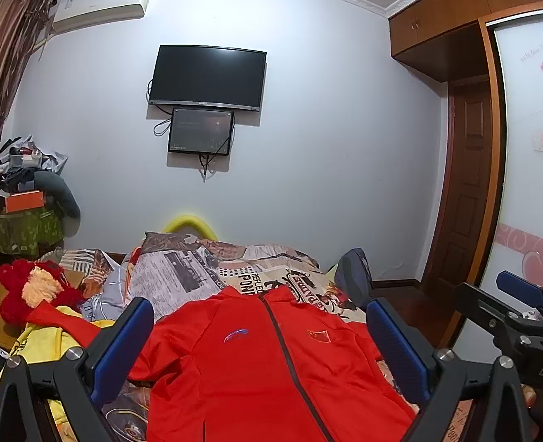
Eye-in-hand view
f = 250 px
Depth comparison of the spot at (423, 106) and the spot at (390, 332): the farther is the spot at (423, 106).
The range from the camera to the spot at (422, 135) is 183 cm.
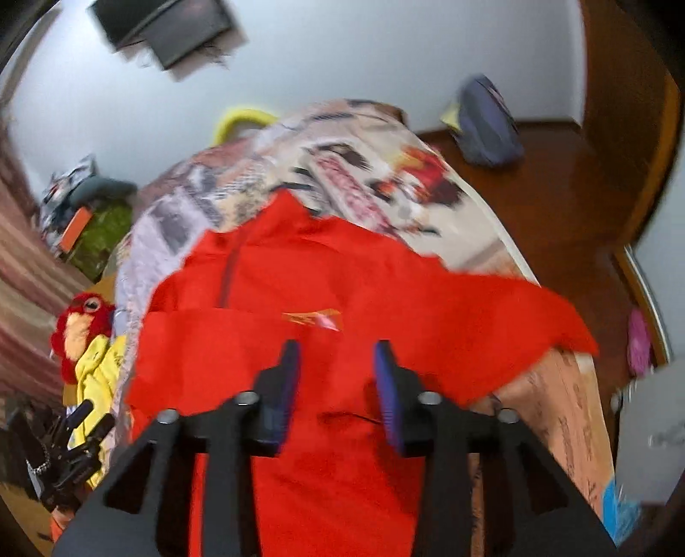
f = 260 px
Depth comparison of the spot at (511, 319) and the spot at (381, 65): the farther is the spot at (381, 65).
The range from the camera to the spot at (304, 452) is 20 cm.
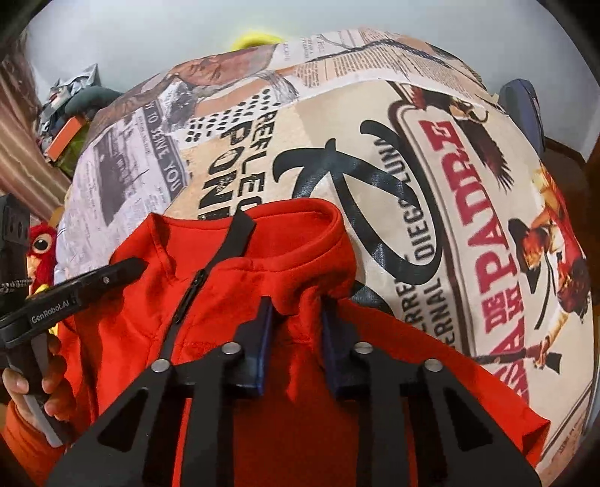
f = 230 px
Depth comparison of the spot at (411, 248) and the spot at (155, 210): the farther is the spot at (155, 210).
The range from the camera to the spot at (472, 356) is 10 cm.
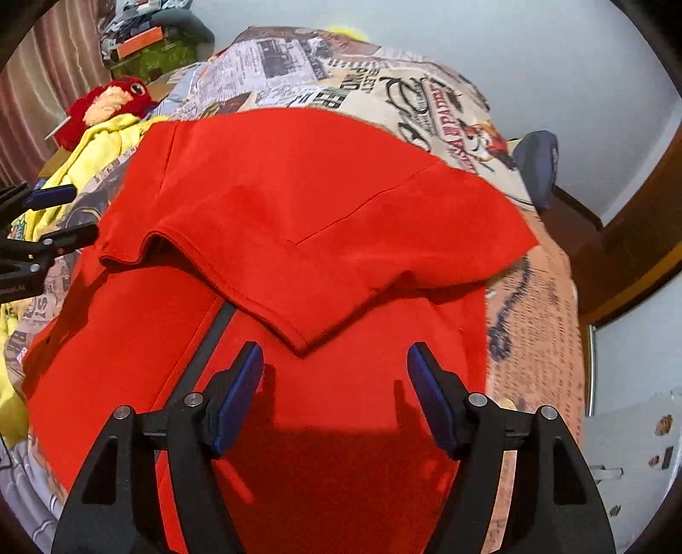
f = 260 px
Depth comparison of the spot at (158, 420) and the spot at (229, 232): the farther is the spot at (229, 232).
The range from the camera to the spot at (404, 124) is 31 cm.
